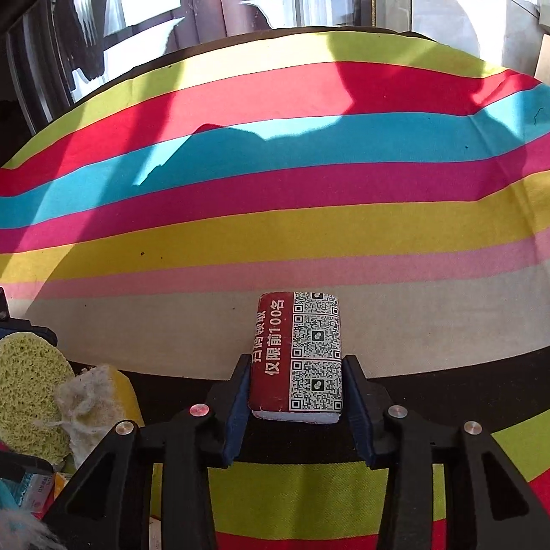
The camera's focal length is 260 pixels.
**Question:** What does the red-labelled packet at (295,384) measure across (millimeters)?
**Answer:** 36 millimeters.

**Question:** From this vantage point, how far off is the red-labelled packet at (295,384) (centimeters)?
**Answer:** 9.7 centimeters.

